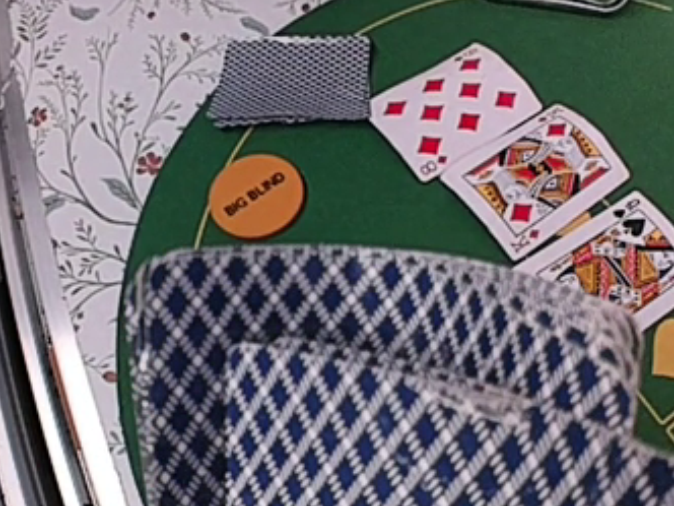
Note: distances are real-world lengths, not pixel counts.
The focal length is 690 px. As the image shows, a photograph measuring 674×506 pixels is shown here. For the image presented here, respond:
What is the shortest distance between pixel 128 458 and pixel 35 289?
0.112 meters

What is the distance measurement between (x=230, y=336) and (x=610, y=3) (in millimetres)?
398

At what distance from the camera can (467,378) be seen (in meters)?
0.062

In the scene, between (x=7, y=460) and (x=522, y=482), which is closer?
(x=522, y=482)

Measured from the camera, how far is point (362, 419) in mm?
60

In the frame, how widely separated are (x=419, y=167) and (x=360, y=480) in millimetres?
298

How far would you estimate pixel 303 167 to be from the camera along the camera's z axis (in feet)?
1.165

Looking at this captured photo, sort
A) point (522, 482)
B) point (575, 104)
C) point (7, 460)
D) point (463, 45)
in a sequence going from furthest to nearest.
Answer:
point (463, 45) > point (575, 104) > point (7, 460) > point (522, 482)

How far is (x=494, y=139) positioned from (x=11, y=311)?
27.4cm

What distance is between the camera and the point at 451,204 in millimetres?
339

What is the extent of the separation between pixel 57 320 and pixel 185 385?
0.291m

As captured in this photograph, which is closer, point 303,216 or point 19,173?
point 303,216

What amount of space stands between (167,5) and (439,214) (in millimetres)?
236

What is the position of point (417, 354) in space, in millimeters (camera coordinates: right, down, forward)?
(8, 10, 65)

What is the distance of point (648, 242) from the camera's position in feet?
1.042

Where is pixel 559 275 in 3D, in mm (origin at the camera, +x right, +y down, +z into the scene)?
(104, 10, 314)

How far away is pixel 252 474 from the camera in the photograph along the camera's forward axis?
2.65 inches

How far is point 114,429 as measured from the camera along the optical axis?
30.2 centimetres

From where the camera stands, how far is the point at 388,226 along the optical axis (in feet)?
1.103

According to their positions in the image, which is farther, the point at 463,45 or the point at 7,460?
the point at 463,45

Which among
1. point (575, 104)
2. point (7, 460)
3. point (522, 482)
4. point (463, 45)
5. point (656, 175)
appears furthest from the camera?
point (463, 45)

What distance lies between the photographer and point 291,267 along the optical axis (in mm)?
67

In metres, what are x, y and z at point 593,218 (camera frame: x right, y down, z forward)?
(0.128, -0.017, 0.329)
